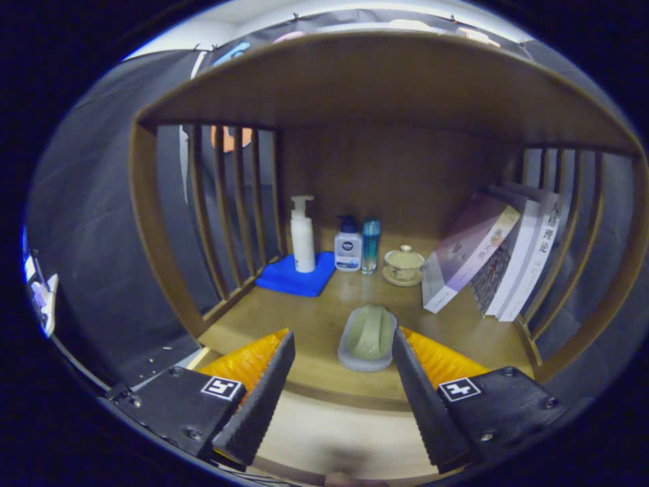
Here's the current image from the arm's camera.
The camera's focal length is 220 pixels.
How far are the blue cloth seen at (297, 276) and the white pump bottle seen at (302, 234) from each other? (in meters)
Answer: about 0.099 m
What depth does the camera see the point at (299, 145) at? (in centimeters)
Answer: about 43.5 cm
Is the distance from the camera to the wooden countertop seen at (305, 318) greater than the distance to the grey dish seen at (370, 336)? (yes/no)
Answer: yes
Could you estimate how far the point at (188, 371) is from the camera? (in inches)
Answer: about 2.7 in
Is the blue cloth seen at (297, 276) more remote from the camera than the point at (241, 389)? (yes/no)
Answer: yes
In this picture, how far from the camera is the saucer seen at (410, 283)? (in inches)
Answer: about 15.8 in
